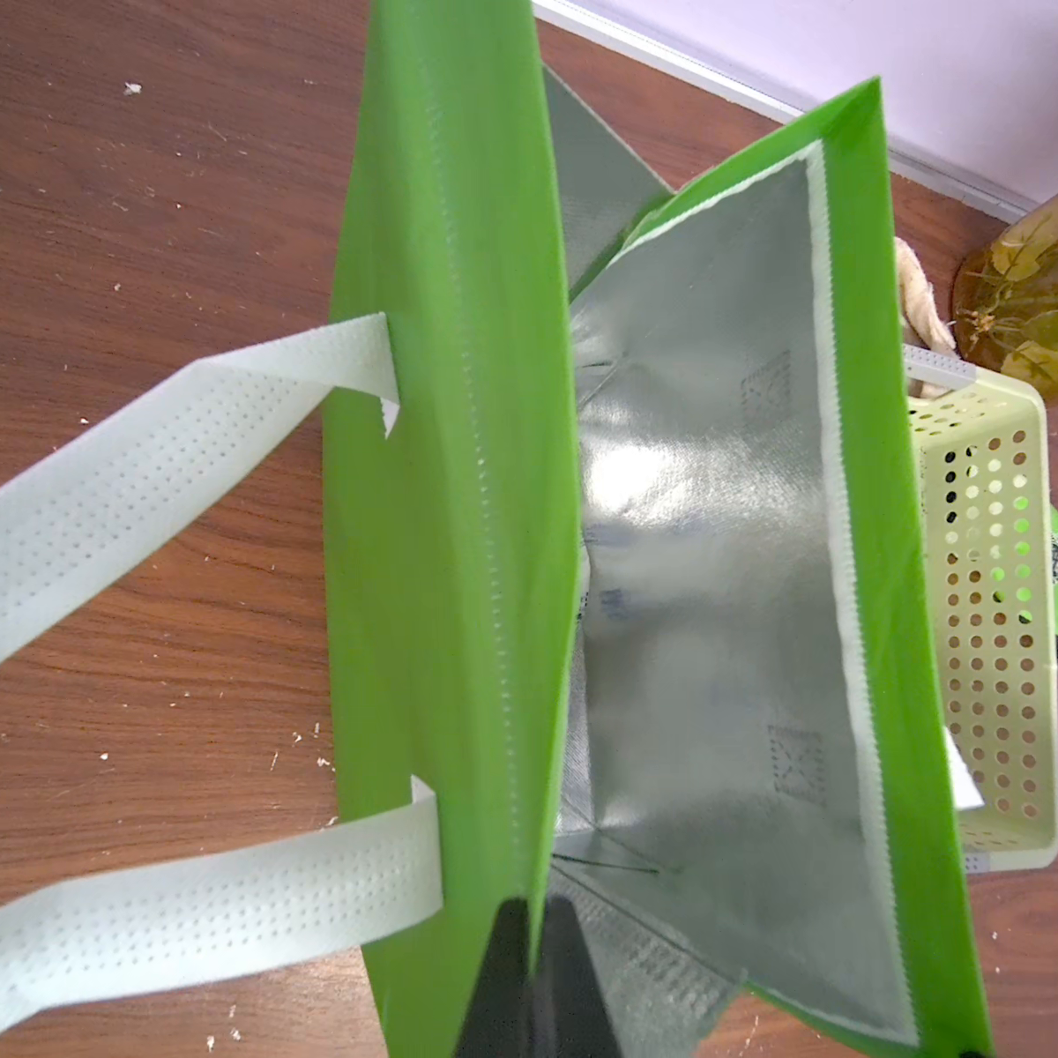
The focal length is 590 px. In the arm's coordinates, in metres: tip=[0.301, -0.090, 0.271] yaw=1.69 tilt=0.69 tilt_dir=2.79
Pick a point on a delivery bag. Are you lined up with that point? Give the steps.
Delivery bag: at (448, 547)
Spot straight below the gripper: (498, 883)
Error right in the image ≈ -0.009 m
Error up in the image ≈ 0.056 m
Image right, in the arm's axes = (cos(yaw), sin(yaw)) = (cos(1.69), sin(1.69)) = (-0.119, 0.993)
Image up, in the arm's axes = (-sin(yaw), cos(yaw)) = (-0.993, -0.119)
Move = error right × image right + error up × image up = -0.009 × (-0.119, 0.993) + 0.056 × (-0.993, -0.119) = (-0.055, -0.016) m
Target = tip + move = (0.301, -0.090) + (-0.055, -0.016) = (0.246, -0.106) m
Distance to move = √((-0.055)² + (-0.016)²) = 0.057 m
Lined up (within 0.02 m)? 0.057 ≥ 0.02, so no
